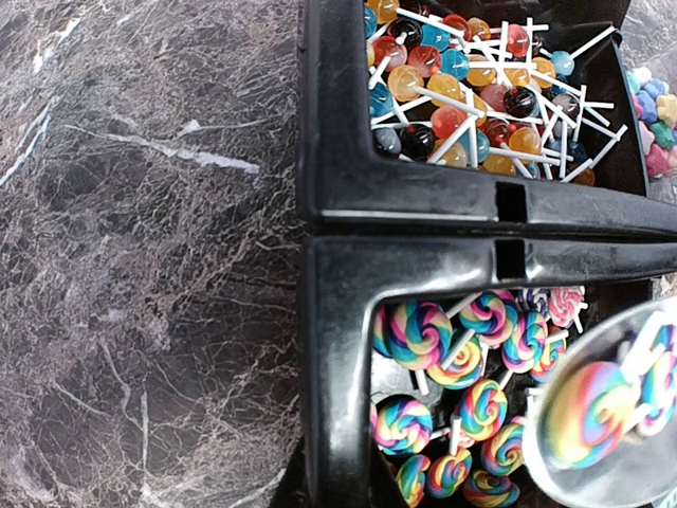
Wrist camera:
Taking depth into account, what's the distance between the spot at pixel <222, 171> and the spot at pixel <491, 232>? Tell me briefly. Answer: I'd say 13.4 cm.
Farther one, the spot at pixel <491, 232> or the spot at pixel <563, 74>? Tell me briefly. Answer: Probably the spot at pixel <563, 74>.
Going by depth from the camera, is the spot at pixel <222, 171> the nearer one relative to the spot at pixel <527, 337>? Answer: no
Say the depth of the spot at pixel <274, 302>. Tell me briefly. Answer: Around 16.2 cm.
